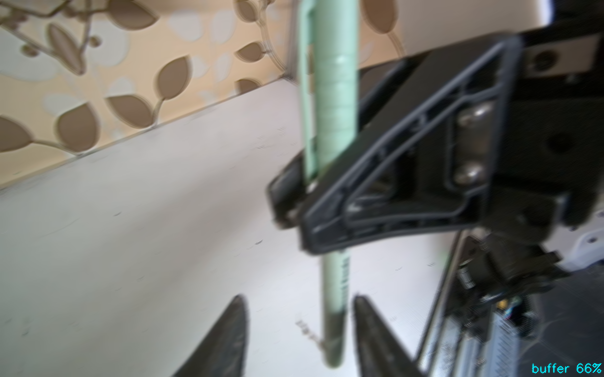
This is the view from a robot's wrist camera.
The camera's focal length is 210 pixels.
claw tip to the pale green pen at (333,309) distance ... 1.7 cm
